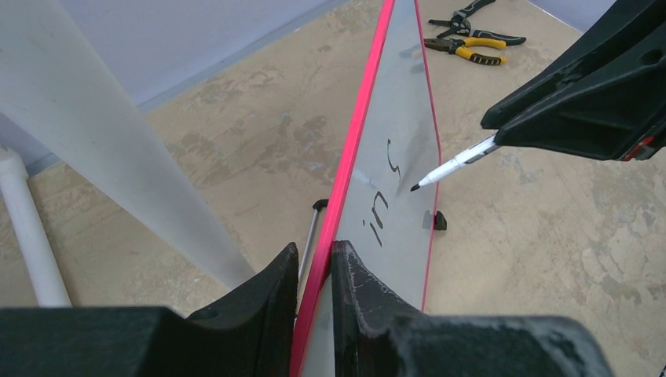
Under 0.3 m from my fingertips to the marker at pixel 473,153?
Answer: yep
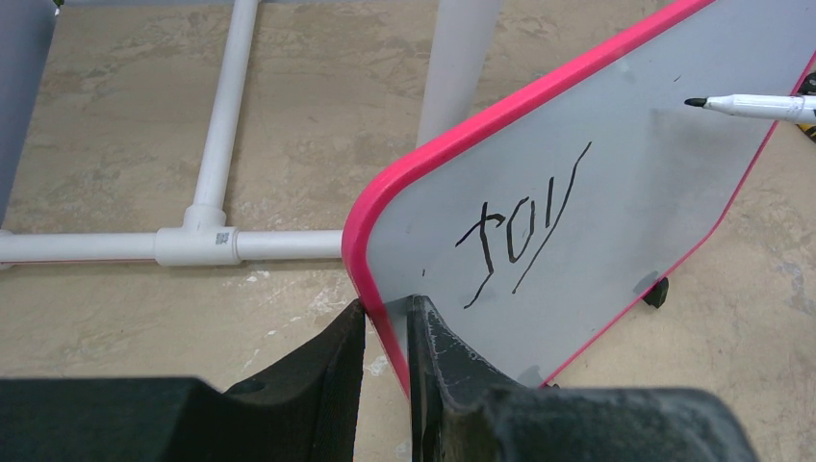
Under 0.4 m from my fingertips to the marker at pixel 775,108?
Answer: yep
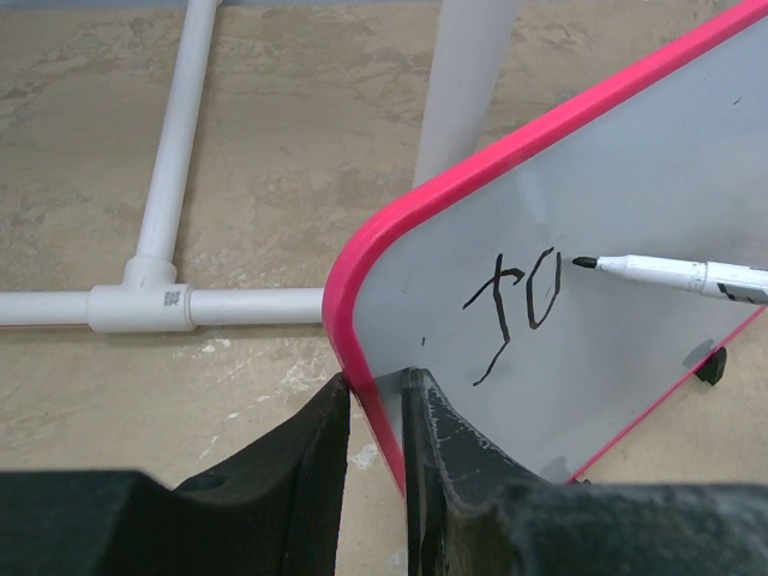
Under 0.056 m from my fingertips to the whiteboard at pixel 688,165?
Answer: nope
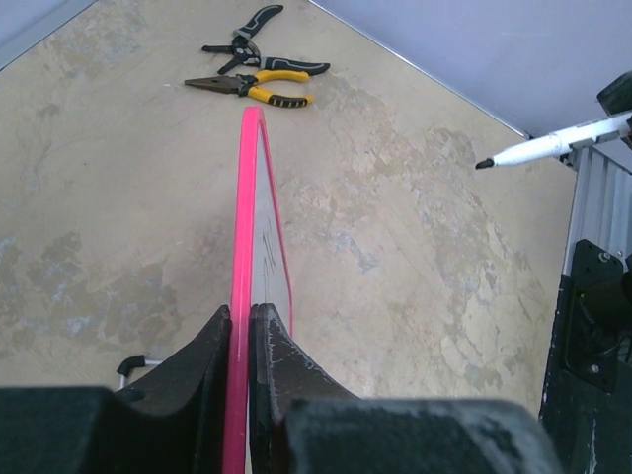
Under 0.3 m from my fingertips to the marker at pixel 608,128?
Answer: yep
